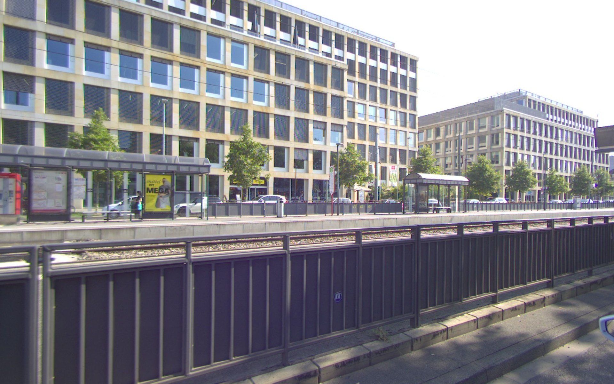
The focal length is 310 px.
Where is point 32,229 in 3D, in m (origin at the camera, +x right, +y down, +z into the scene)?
(-8.62, 1.06, 9.78)

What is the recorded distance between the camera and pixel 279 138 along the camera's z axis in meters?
38.6

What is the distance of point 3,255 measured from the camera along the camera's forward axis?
7637 mm

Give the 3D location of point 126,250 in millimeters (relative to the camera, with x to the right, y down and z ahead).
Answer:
(-5051, 1492, 8676)

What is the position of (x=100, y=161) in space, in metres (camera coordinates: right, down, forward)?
(-8.45, -1.29, 12.78)

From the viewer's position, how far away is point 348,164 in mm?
35374

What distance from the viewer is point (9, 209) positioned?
1229cm

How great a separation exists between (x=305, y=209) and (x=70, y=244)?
12.7 m

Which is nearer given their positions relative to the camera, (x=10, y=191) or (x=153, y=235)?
(x=153, y=235)

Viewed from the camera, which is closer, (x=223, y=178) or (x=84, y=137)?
(x=84, y=137)

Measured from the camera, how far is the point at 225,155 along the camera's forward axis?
116 feet

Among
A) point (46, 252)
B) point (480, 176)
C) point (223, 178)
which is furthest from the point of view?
point (480, 176)

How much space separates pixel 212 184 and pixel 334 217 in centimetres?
2914

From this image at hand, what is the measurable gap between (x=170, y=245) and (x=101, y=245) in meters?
1.77

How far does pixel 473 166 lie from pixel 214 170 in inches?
1545

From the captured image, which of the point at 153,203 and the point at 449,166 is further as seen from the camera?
the point at 449,166

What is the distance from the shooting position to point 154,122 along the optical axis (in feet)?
104

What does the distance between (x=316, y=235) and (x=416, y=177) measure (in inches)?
532

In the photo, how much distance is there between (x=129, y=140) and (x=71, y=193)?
19124 millimetres

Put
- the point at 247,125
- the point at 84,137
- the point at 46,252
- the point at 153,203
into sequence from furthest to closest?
the point at 247,125
the point at 84,137
the point at 153,203
the point at 46,252

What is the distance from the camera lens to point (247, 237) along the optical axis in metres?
10.9

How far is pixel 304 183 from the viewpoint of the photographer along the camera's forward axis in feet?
135

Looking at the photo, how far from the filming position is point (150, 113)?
3152cm
